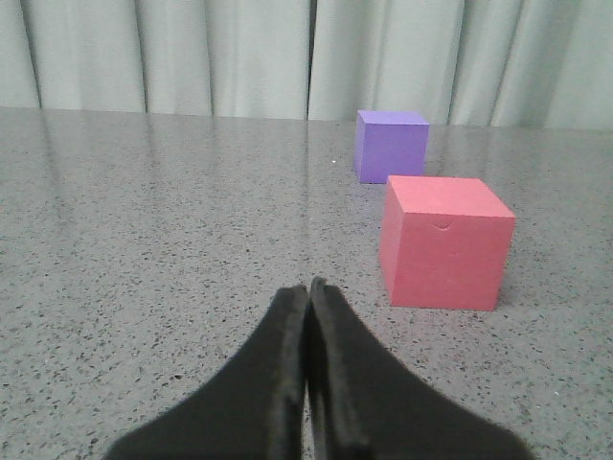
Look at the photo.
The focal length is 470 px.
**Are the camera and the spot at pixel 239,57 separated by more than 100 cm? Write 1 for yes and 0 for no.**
0

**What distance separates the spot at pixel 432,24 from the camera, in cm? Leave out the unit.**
65.4

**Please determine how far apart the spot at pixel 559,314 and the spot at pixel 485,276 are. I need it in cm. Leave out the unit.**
5.2

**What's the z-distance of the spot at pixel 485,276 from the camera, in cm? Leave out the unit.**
26.1

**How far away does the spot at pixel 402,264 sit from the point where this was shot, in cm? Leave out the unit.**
26.0

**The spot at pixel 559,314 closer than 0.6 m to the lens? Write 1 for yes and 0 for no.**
1

